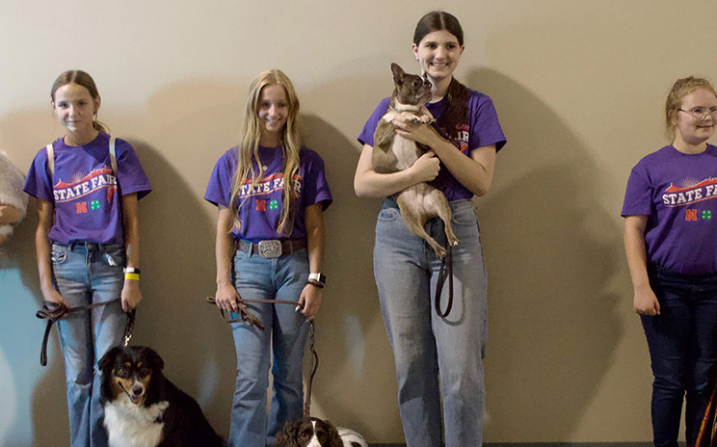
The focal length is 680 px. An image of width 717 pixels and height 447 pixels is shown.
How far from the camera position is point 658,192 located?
103 inches

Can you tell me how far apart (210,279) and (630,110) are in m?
1.84

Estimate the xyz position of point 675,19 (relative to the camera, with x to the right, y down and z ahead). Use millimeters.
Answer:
(1242, -801, 2924)

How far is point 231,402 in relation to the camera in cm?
285

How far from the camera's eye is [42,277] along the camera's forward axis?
256 cm

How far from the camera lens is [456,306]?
2502mm

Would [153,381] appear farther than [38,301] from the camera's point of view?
No

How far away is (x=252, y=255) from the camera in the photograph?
8.44 ft

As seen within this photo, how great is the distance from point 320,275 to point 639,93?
1.48 meters

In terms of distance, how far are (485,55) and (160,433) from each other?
195cm

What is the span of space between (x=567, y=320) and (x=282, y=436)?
1330 mm

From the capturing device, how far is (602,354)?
295cm

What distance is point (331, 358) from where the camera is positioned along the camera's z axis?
2868mm

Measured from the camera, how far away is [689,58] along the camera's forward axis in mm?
2929

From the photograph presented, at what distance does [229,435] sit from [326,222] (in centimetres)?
95

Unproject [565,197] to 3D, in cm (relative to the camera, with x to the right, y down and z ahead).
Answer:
(83, -10, 292)

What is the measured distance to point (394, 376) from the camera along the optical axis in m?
2.89

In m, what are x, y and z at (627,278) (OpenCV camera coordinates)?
(1.09, 0.23, 2.93)

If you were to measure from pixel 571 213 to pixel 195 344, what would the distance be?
1.66m
